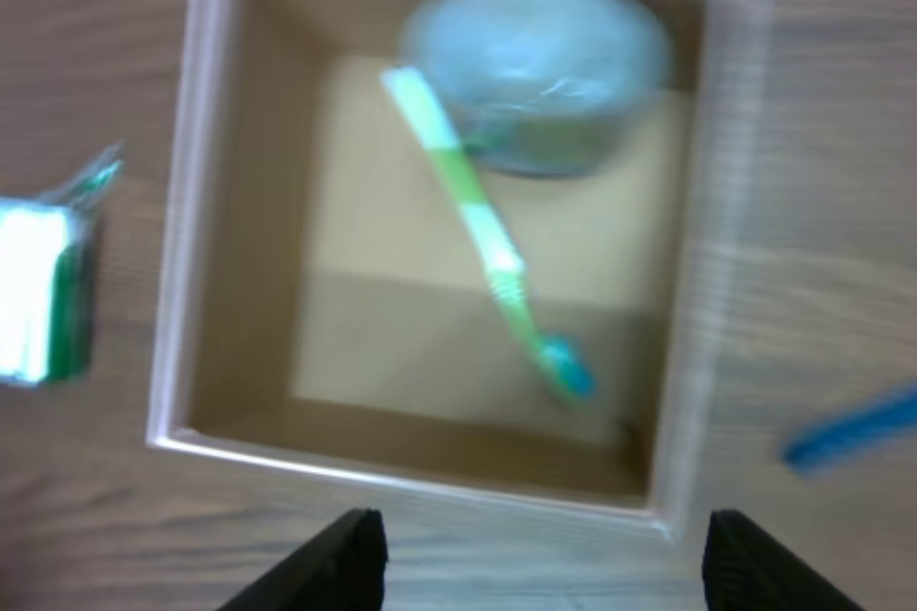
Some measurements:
The lateral shift required before the jaws line up with the green toothbrush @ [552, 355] is 8 millimetres right.
To be level with the green toothbrush, the gripper must still advance 199 millimetres.
